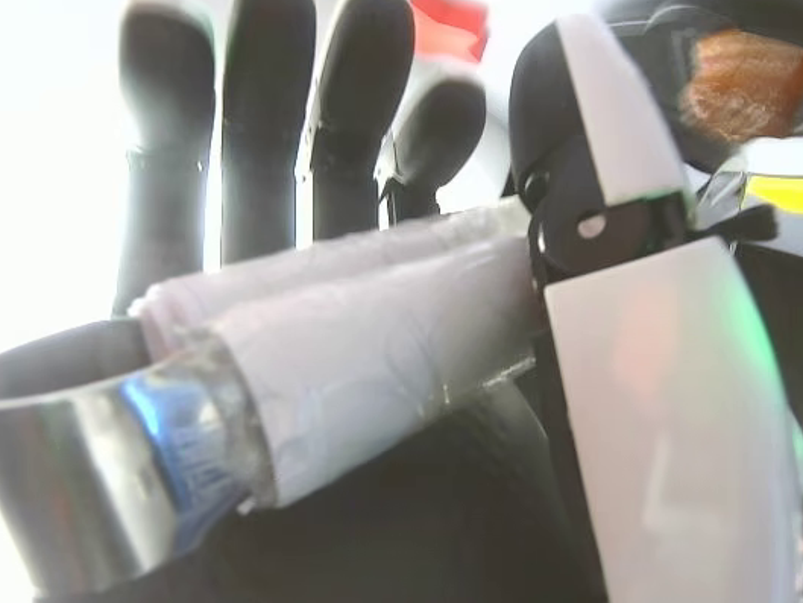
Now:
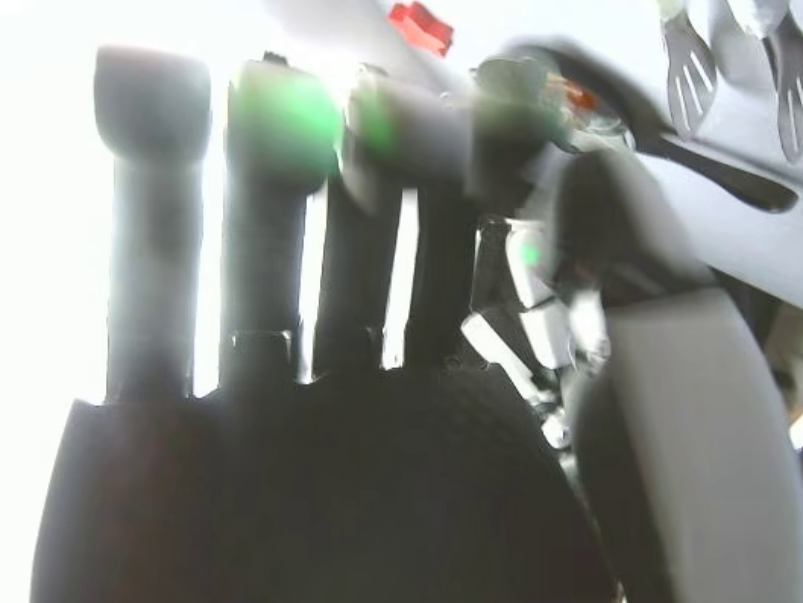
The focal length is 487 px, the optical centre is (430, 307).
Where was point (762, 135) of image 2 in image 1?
out of view
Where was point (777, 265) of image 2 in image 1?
out of view
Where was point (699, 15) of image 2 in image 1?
out of view
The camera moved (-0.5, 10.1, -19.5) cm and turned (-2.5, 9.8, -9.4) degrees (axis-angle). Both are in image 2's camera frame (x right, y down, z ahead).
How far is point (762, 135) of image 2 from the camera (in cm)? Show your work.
In image 1: out of view, so can't triangulate
Depth by eye ~ 31.3 cm
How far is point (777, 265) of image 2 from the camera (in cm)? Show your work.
In image 1: out of view, so can't triangulate
Depth by eye ~ 52.1 cm
